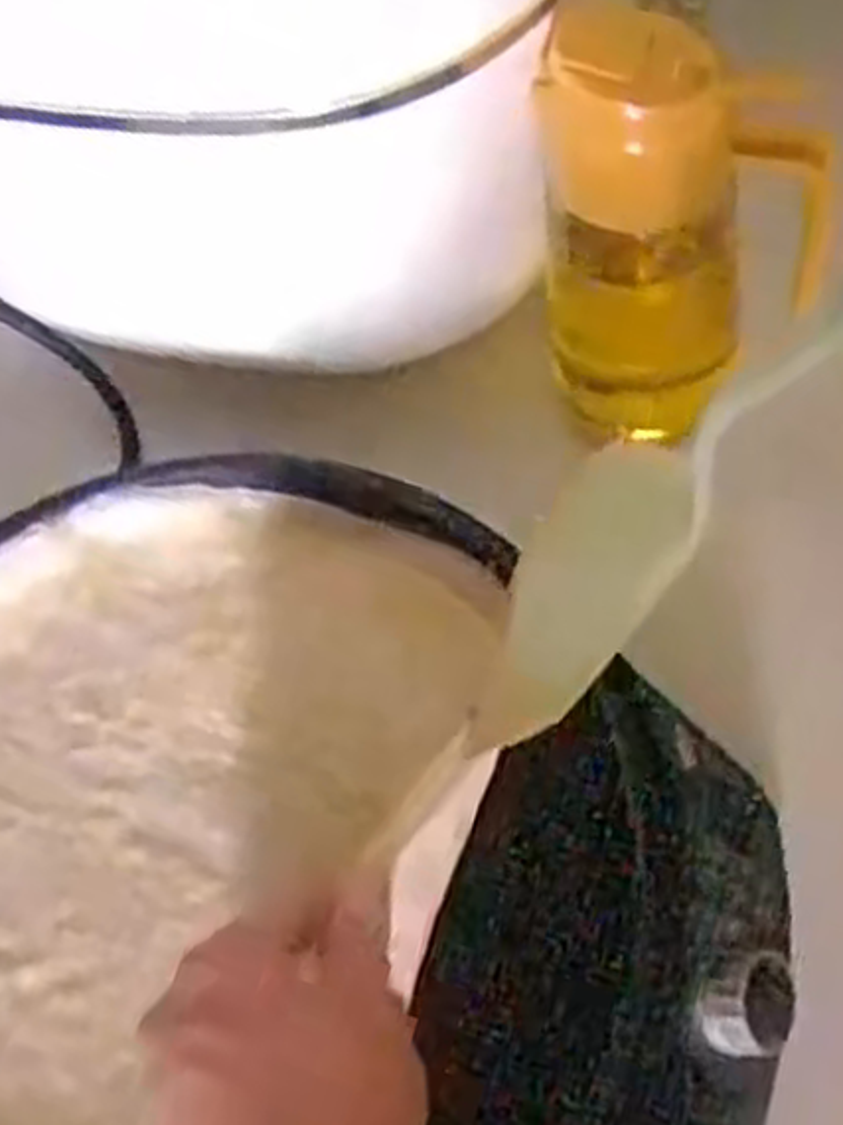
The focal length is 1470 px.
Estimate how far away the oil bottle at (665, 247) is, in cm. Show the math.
Edges: (647, 6), (671, 443)
Physical size ~ 15.5 cm
Apparent size = sqrt((671 - 647)**2 + (443 - 6)**2) = 438 px
Distance from the camera = focal length * physical size / apparent size = 1470 * 15.5 / 438 = 52.0 cm
